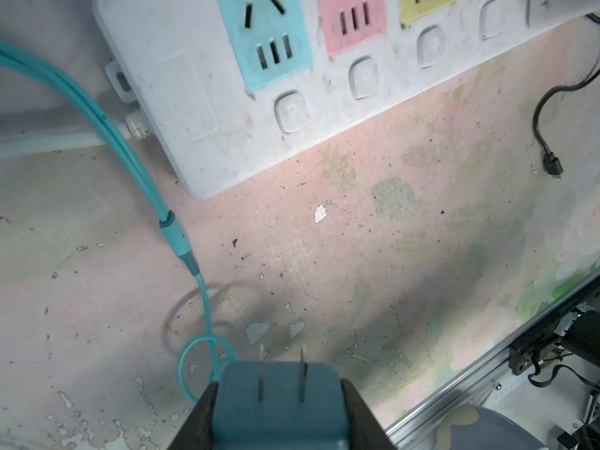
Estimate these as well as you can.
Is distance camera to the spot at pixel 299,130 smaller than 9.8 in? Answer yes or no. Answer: Yes
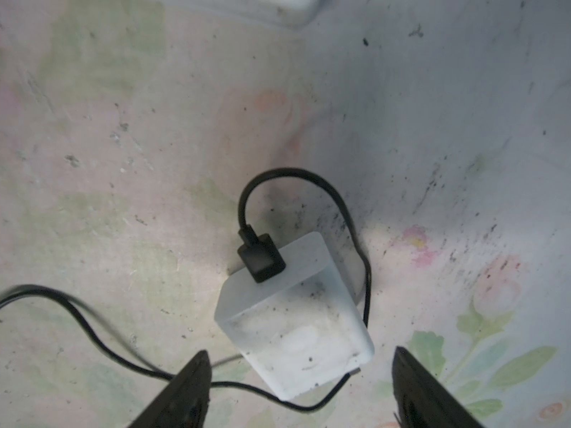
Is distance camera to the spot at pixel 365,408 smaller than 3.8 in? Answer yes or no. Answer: No
